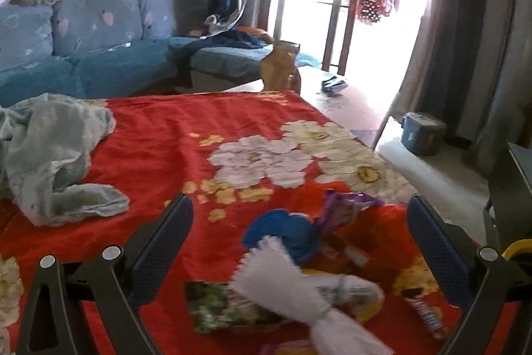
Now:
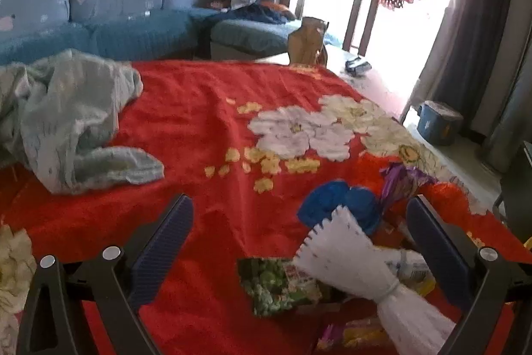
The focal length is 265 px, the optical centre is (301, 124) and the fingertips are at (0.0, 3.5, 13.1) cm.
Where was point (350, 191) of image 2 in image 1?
[288, 220]
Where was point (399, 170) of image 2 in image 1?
[334, 198]
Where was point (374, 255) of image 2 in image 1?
[303, 282]
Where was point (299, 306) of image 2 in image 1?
[234, 326]
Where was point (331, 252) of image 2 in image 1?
[263, 279]
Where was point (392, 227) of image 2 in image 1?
[336, 252]
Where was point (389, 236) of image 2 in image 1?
[329, 261]
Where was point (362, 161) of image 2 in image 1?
[306, 189]
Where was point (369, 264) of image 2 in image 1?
[298, 290]
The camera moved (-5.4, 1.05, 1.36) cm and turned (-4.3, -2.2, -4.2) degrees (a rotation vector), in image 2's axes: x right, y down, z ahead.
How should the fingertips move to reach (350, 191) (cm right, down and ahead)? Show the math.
In image 1: (288, 220)
Lens distortion: small
Corrected for the turn = (288, 220) rotated by (4.3, 2.2, 4.2) degrees = (292, 197)
Shift in x = 292 - 350 = -58 px
Pixels from centre = 292 - 301 = -9 px
Depth = (focal length * move right - pixels from centre * move ahead) / shift = (265 * (-5.4) - (-9) * 1.36) / (-58) = (-1431 - (-12.24)) / (-58) = -1418.76 / (-58) = 24.5 cm
Right of the camera ~ 4.7 cm
Down from the camera ~ 6.5 cm
Offset = (right, down, depth) - fingertips = (4.7, 6.5, 24.5) - (0.0, 3.5, 13.1) = (4.7, 3.0, 11.4) cm
Between the fingers? no
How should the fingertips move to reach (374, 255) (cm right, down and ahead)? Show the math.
In image 1: (303, 282)
Lens distortion: too large to triangulate
Estimated depth ~ 17.1 cm
Right of the camera ~ 5.4 cm
Down from the camera ~ 9.6 cm
Offset = (right, down, depth) - fingertips = (5.4, 9.6, 17.1) - (0.0, 3.5, 13.1) = (5.4, 6.1, 4.0) cm
Between the fingers? no
